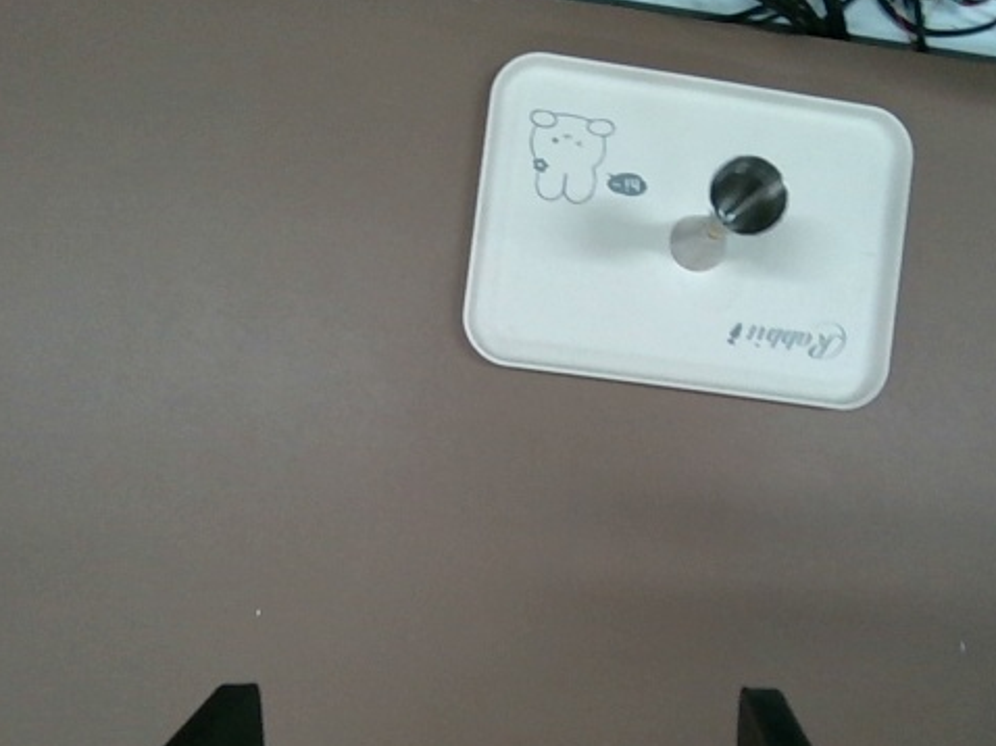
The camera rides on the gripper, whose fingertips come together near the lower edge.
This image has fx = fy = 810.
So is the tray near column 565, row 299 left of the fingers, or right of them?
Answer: right
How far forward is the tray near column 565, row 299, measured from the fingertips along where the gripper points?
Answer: 0.421m
